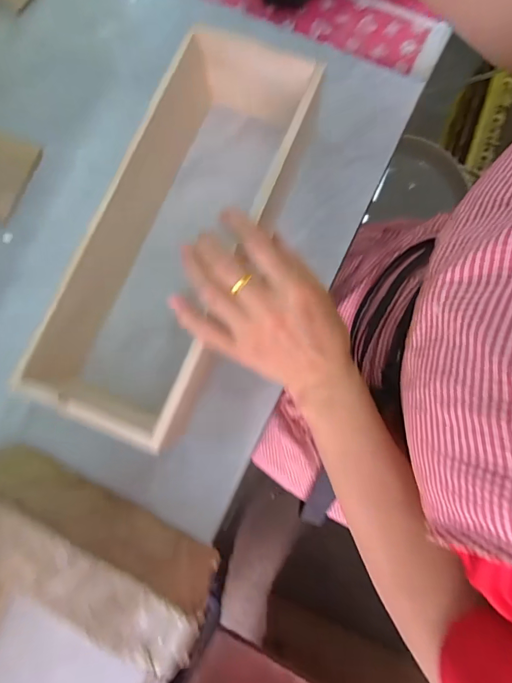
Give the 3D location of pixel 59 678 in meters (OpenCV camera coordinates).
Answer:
(-0.176, 0.301, 0.375)

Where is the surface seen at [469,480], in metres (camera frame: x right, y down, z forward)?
(0.100, 0.064, 0.187)

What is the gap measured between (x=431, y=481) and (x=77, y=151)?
1.416ft

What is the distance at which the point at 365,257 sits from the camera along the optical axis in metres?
0.44

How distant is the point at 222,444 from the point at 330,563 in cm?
85.2

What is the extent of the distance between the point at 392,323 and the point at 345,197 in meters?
0.14

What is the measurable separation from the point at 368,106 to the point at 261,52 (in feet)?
0.43

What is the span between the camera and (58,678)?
14.78 inches

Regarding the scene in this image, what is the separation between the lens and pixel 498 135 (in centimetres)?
79.8

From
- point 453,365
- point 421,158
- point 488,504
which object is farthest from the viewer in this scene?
point 421,158

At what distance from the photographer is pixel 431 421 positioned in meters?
0.21

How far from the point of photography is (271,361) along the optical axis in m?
0.29

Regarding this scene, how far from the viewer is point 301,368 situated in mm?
297

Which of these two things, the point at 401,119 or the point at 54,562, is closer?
the point at 54,562

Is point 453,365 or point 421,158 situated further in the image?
point 421,158

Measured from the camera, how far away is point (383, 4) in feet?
1.40

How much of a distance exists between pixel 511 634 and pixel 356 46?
1.717 ft

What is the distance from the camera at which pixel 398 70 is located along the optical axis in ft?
1.36

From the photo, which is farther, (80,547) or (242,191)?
(242,191)

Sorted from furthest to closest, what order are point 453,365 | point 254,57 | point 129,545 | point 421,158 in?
1. point 421,158
2. point 254,57
3. point 129,545
4. point 453,365

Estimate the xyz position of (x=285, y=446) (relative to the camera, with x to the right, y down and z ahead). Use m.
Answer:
(0.035, 0.120, 0.464)

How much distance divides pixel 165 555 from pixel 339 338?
0.694ft

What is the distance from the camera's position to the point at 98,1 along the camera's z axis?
1.423ft
